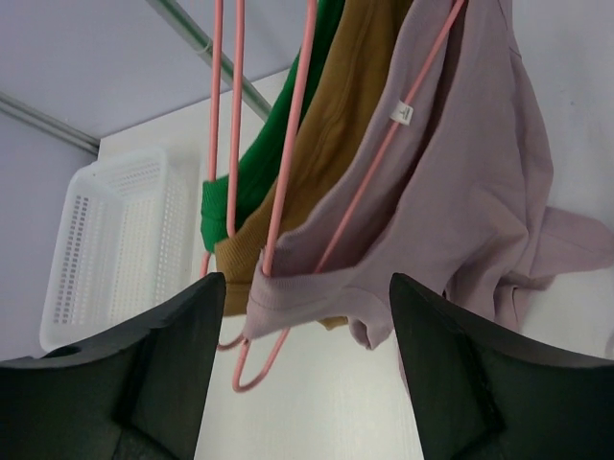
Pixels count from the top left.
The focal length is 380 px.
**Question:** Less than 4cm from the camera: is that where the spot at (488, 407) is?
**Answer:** no

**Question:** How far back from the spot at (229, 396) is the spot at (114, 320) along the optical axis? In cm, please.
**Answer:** 15.1

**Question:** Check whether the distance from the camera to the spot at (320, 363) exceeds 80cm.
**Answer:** no

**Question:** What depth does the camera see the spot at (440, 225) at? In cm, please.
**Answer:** 35.9

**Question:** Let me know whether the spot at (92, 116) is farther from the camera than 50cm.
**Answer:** yes

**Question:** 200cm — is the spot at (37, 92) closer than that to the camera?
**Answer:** yes

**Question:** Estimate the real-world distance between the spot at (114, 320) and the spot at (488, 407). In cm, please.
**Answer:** 79.2

